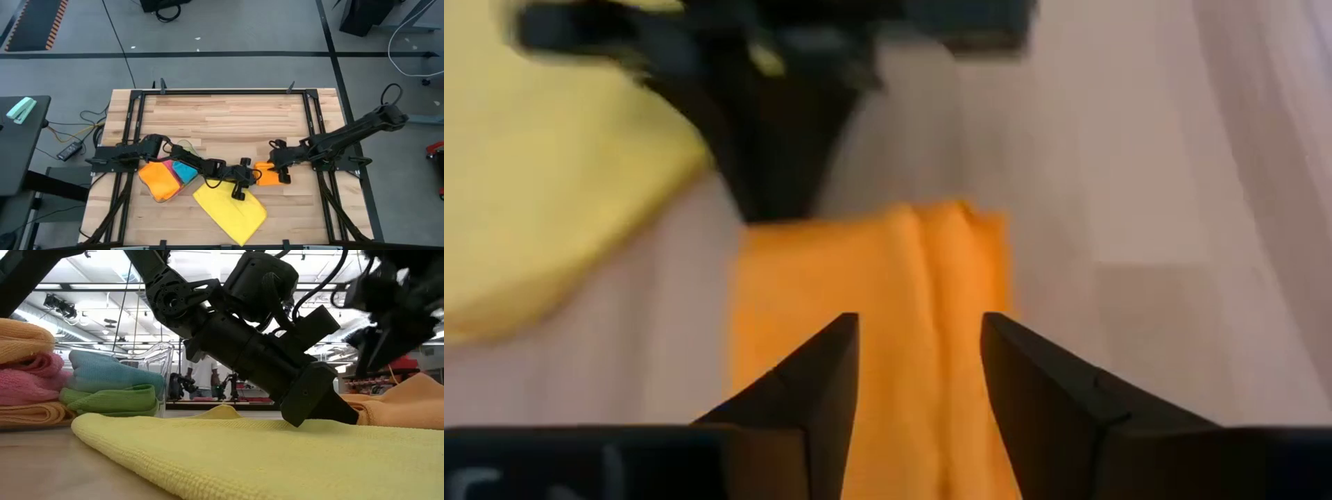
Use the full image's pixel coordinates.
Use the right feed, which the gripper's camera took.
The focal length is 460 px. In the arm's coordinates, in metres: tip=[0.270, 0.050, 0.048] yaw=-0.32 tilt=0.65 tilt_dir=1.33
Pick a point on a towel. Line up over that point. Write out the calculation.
Towel: pixel (876, 320)
Spot straight below the gripper: (925, 350)
Error right in the picture ~ -0.017 m
Error up in the picture ~ 0.011 m
Picture right, in the arm's axes = (cos(yaw), sin(yaw)) = (cos(-0.32), sin(-0.32)) = (0.949, -0.315)
Picture up, in the arm's axes = (-sin(yaw), cos(yaw)) = (0.315, 0.949)
Move = error right * picture right + error up * picture up = -0.017 * (0.949, -0.315) + 0.011 * (0.315, 0.949) = (-0.013, 0.016) m
Target = tip + move = (0.270, 0.050) + (-0.013, 0.016) = (0.257, 0.066) m
Distance to move = sqrt((-0.013)**2 + 0.016**2) = 0.021 m
Lined up to begin with (within 0.02 m)? 0.021 >= 0.02, so no
